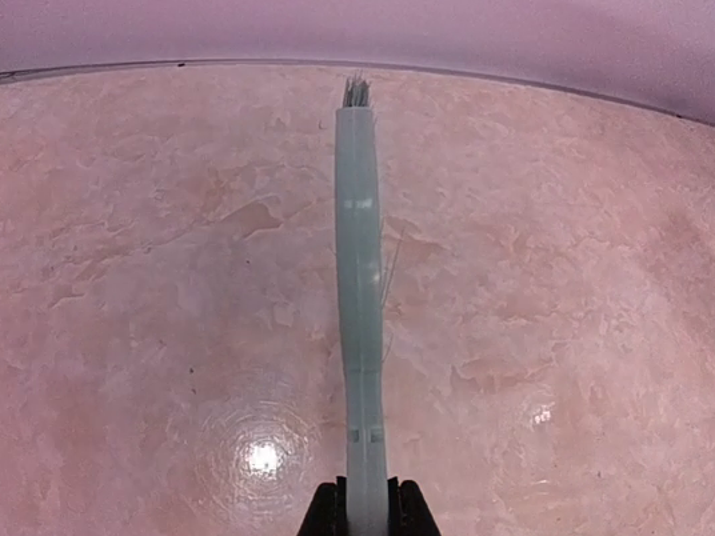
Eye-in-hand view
**depth from camera for the brush located at <359, 292>
In inches, please. Format: JSON**
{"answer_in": 4.1}

**Camera distance of point <516, 18>? In inches, please. Format: JSON**
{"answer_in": 17.2}

**I want to know how far point <20, 363> is from the camera. In inches, please. Format: JSON**
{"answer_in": 10.0}

**Give me the depth of point <375, 6>. In inches, please. Format: JSON**
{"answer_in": 16.6}

**Point <14, 7> or point <2, 287>: which one is farther away from the camera? Format: JSON**
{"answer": "point <14, 7>"}

**I want to know how far point <599, 496> is from the camera. In inches, please. Format: JSON**
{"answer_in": 10.5}

**What's the range from the camera to point <188, 348>? In inches, please. Format: JSON**
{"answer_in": 11.1}

**how far apart the brush located at <359, 292> and point <599, 496>
In inches, please. Format: JSON**
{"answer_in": 10.8}

